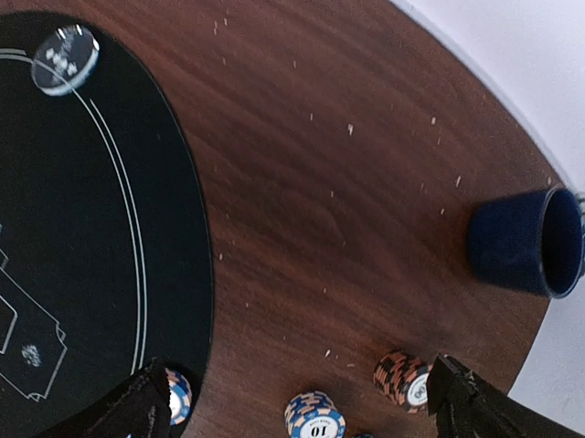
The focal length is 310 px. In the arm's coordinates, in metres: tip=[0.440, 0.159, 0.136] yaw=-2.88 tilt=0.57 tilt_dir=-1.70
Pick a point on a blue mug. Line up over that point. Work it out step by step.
Blue mug: pixel (526, 240)
Going straight down, the gripper lands at: (261, 315)
Gap right in the image ≈ 0.179 m
Gap up in the image ≈ 0.044 m
Image right, in the arm's axes = (cos(yaw), sin(yaw)) = (cos(-2.88), sin(-2.88)) = (-0.966, -0.259)
Image up, in the arm's axes = (-sin(yaw), cos(yaw)) = (0.259, -0.966)
Move = gap right × image right + gap up × image up = 0.179 × (-0.966, -0.259) + 0.044 × (0.259, -0.966) = (-0.162, -0.089) m
Target = tip + move = (0.440, 0.159) + (-0.162, -0.089) = (0.278, 0.070) m
Distance to move = √((-0.162)² + (-0.089)²) = 0.185 m
Already lined up (within 0.02 m)? 0.185 ≥ 0.02, so no
